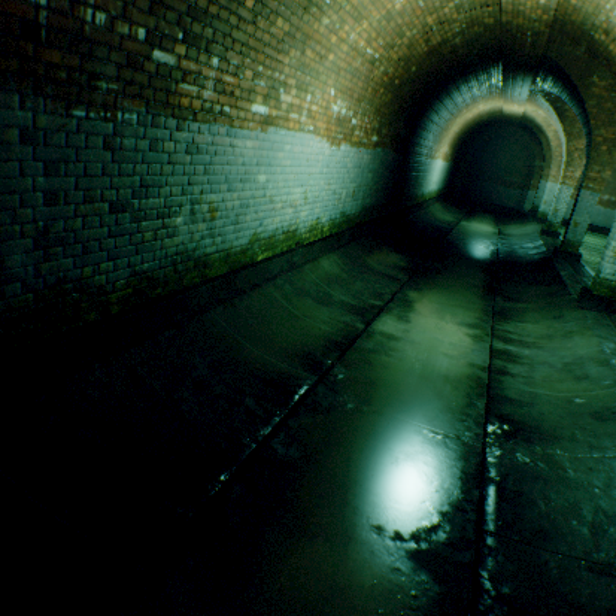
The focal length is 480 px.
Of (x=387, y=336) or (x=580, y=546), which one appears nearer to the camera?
(x=580, y=546)

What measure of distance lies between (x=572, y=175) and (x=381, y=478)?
52.8 ft

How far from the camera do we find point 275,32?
15.6ft

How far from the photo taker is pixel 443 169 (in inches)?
865

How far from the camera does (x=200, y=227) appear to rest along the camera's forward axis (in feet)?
15.6

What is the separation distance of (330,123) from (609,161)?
828 centimetres

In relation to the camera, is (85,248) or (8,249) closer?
(8,249)

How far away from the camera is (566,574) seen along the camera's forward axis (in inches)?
111

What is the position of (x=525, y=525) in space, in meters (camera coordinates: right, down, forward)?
(1.49, 1.48, 3.21)

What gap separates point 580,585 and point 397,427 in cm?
187

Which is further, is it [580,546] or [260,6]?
[260,6]

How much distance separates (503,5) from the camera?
7.14 metres

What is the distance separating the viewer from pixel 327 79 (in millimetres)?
6381

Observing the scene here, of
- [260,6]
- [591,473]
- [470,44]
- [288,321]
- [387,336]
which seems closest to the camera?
[591,473]

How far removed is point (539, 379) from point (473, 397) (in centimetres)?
95

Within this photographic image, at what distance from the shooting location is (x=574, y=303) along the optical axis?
8003 millimetres

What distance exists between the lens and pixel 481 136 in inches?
1001

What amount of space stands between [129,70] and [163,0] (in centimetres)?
56

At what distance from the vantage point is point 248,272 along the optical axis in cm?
579

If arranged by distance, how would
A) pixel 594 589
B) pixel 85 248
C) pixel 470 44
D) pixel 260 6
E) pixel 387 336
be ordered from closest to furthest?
pixel 594 589 < pixel 85 248 < pixel 260 6 < pixel 387 336 < pixel 470 44

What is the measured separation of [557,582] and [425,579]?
0.77 metres

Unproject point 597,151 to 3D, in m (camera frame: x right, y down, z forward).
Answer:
(7.10, -3.84, 11.33)

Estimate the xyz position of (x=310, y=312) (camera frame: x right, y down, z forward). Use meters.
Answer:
(0.05, 0.05, 6.24)
